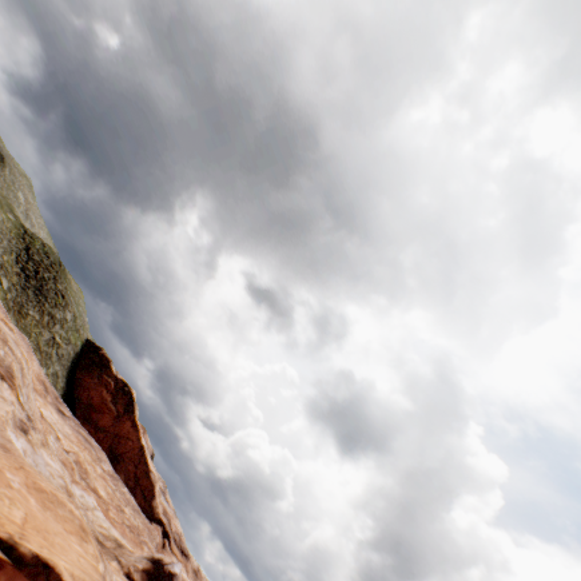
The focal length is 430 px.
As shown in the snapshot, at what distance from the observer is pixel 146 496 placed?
51.1m

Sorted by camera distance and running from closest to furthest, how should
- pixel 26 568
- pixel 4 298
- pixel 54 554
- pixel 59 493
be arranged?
pixel 26 568, pixel 54 554, pixel 59 493, pixel 4 298

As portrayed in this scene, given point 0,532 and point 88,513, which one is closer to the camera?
point 0,532

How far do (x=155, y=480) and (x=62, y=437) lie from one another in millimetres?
24269

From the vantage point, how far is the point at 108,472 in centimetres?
3585

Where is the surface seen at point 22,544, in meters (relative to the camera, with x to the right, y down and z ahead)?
(-5.86, 5.56, 8.74)

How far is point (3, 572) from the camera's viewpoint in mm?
8128

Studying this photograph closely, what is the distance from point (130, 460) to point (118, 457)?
1.53 meters

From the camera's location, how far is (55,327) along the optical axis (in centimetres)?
4964

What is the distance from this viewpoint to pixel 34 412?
22.7m

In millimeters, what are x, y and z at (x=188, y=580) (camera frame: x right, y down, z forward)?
(-12811, 36239, 49378)

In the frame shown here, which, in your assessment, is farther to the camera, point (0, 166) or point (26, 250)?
point (0, 166)

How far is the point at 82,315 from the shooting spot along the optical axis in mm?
60204

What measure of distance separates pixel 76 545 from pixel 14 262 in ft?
147

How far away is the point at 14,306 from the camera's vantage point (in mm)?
43545

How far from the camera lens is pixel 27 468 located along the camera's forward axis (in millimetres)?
13884

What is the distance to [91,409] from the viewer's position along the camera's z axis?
2029 inches

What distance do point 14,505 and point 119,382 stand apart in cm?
4823

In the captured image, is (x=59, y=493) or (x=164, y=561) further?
(x=164, y=561)

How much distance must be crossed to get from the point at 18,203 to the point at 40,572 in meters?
81.6

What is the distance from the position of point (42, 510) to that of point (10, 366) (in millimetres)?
10508

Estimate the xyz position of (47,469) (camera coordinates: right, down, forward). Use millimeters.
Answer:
(-10984, 8153, 18432)

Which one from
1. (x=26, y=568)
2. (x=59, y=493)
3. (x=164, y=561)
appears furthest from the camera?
(x=164, y=561)
